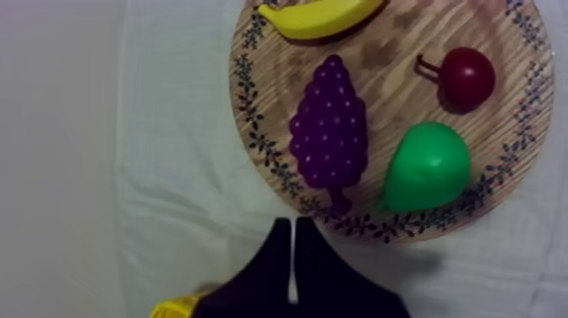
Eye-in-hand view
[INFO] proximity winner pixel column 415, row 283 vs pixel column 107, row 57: pixel column 415, row 283
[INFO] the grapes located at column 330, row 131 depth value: 26.6 cm
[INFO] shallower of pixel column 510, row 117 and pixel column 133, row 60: pixel column 510, row 117
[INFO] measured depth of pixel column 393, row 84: 28.7 cm
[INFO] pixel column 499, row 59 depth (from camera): 23.9 cm
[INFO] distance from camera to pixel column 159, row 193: 42.6 cm
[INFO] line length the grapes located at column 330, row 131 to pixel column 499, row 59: 17.3 cm
